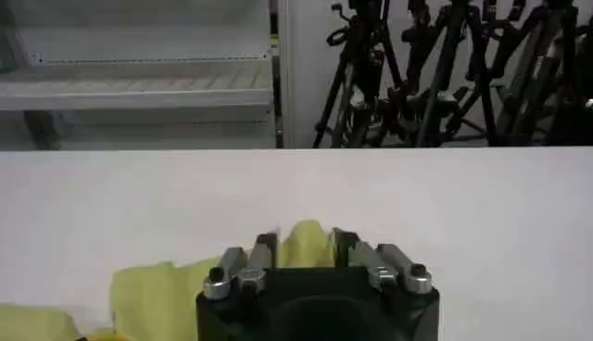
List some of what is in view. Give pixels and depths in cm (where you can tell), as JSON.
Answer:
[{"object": "white counter", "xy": [483, 213], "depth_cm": 27.3}, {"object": "lime T-shirt", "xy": [306, 246]}]

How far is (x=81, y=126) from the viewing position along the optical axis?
46.51 inches

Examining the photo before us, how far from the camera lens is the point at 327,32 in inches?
44.52

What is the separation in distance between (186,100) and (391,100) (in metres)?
0.577

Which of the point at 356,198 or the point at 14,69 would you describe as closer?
the point at 356,198

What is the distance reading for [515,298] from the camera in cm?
20.4

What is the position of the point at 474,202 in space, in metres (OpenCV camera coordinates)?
(0.168, 0.026, 0.286)

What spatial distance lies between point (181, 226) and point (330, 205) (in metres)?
0.136

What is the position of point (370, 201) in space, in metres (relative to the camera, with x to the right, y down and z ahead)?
(0.068, 0.025, 0.290)

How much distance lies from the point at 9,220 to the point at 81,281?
0.124 m

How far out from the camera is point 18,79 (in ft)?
2.967

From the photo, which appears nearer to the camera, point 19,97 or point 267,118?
point 19,97

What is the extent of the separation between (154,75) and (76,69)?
29.6cm

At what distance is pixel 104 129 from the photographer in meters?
1.185

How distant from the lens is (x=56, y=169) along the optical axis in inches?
13.62

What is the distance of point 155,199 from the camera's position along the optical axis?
0.297m

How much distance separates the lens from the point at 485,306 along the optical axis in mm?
200
